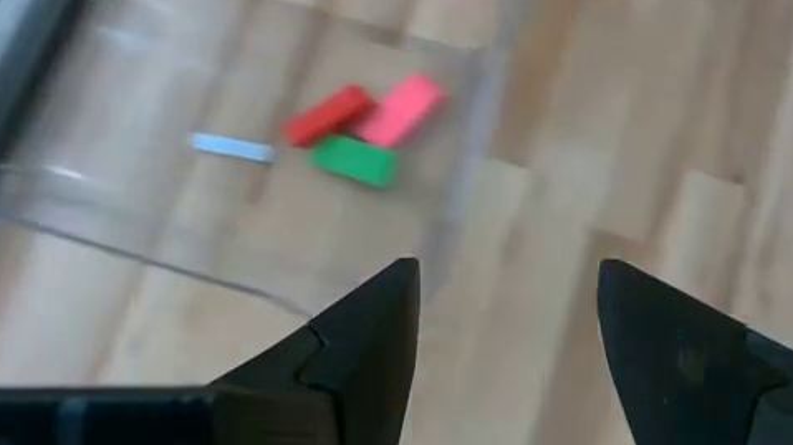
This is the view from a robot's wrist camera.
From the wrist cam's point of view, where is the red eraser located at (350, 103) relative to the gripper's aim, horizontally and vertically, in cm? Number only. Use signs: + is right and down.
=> (-7.5, -0.2)
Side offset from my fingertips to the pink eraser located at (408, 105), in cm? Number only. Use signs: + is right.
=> -4.4
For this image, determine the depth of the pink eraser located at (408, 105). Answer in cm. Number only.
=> 29.6
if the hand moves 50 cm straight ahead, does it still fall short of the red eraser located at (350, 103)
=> Nope
